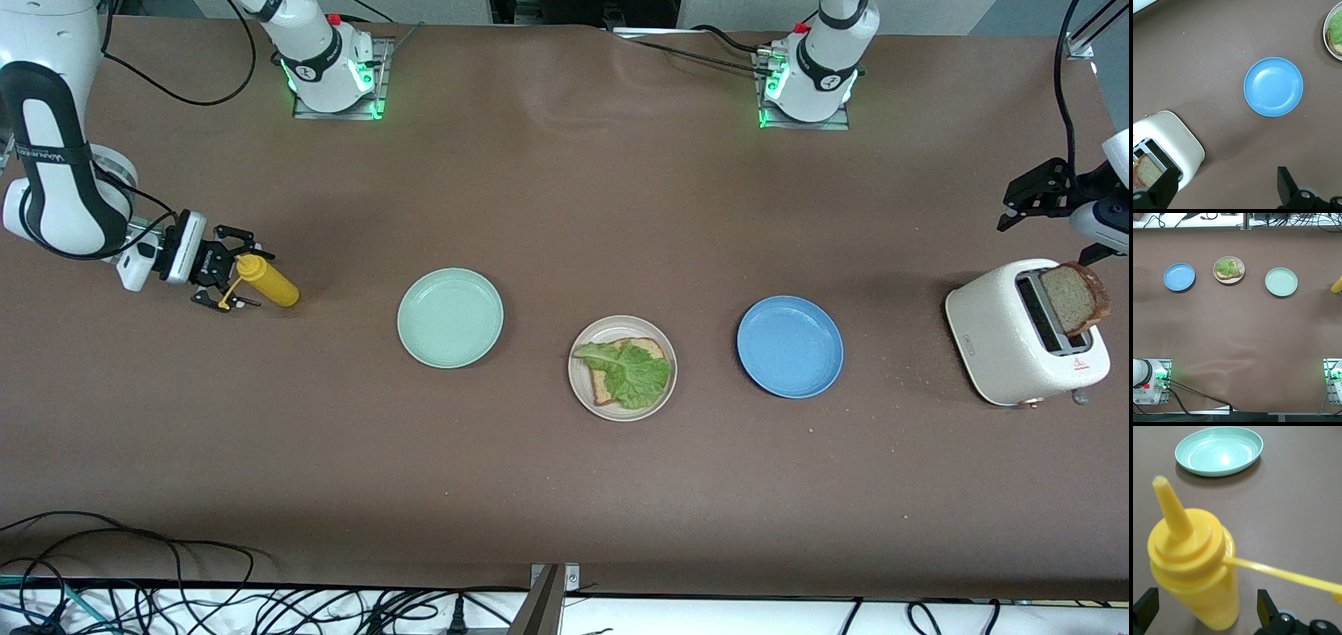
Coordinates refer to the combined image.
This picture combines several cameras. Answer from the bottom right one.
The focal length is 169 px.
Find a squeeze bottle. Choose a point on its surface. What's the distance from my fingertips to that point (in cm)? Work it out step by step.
Where the fingertips would meet: pixel (1209, 592), depth ≈ 16.4 cm
Squeeze bottle: pixel (1194, 570), depth ≈ 7.0 cm
Ahead = object depth - fingertip depth = 7.0 - 16.4 = -9.4 cm
Right of the fingertips ≈ 0.0 cm
Down from the fingertips ≈ -4.3 cm
Straight-line distance = sqrt(ahead^2 + right^2 + down^2) = sqrt((-9.4)^2 + 0.0^2 + (-4.3)^2) = 10.3 cm
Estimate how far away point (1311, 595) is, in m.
0.20
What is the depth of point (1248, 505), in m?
0.29
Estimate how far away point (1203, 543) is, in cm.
7.2
